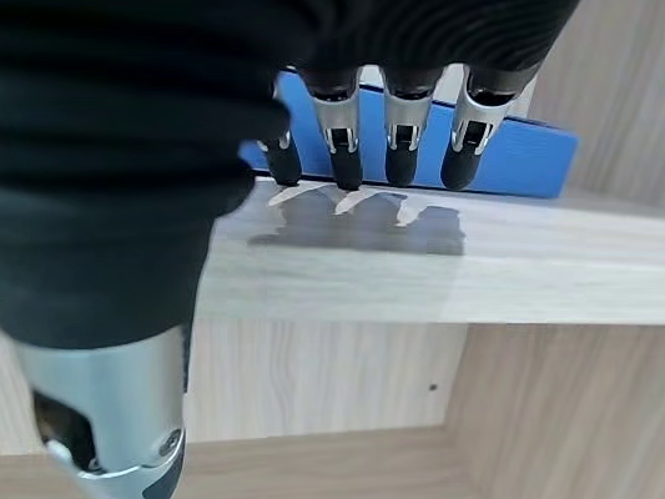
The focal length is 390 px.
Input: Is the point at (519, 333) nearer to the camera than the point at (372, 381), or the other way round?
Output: The point at (519, 333).
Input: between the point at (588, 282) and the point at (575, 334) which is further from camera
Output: The point at (575, 334).
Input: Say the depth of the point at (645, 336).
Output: Around 0.282 metres.
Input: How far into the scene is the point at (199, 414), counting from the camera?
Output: Around 0.402 metres.
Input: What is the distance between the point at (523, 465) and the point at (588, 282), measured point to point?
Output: Around 0.309 metres.
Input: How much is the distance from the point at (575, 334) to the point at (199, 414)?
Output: Around 0.366 metres.
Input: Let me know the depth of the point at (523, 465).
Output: Around 0.365 metres.
